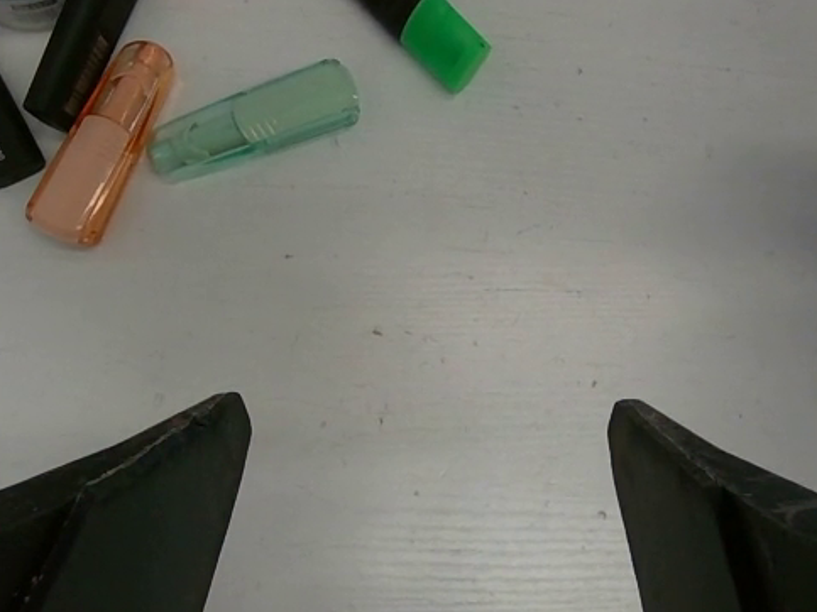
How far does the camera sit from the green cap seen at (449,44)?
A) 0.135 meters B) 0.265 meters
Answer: B
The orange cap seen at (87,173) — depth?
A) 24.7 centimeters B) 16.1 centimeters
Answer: A
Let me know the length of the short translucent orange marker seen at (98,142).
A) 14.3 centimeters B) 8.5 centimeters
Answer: B
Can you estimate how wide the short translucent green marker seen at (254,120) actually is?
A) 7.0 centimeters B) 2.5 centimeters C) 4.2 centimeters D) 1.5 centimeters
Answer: B
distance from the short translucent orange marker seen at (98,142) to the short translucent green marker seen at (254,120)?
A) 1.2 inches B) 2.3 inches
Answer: B
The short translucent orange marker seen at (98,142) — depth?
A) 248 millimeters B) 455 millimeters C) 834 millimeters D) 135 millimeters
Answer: A
